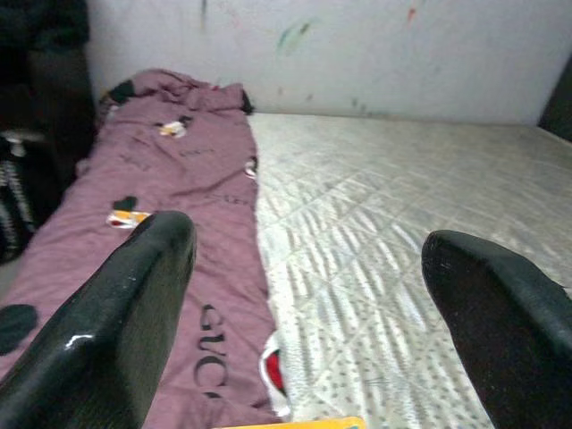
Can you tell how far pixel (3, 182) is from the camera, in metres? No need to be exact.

Around 1.01 m.

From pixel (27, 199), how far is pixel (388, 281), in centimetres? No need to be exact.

I'd say 105 cm.

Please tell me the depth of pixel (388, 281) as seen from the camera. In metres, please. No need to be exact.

Depth: 0.65 m.

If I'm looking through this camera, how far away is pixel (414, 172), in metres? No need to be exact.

Close to 1.05 m.

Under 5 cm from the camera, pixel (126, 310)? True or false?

false

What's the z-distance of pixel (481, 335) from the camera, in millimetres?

The depth is 75 mm.

